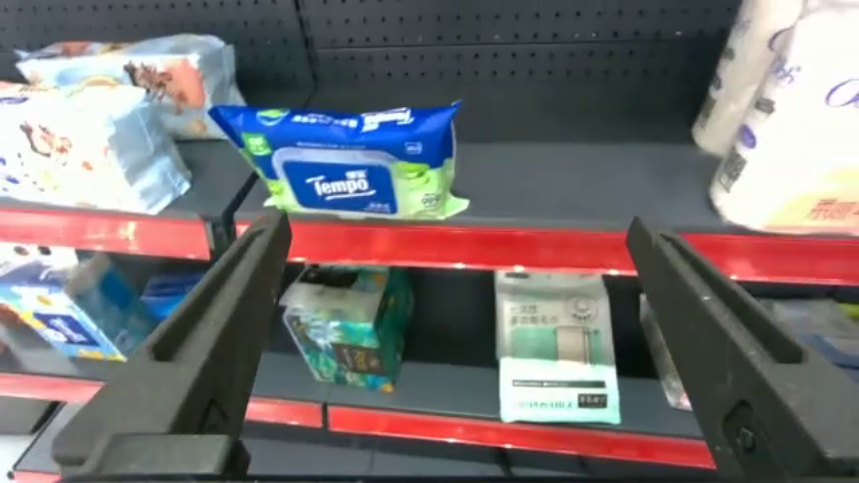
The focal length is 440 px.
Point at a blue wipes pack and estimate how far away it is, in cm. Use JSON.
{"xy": [350, 165], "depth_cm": 34.5}
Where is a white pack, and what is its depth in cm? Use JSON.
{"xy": [87, 148], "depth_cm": 37.3}
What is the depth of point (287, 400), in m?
0.672
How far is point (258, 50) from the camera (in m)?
0.591
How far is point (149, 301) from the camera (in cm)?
67.4
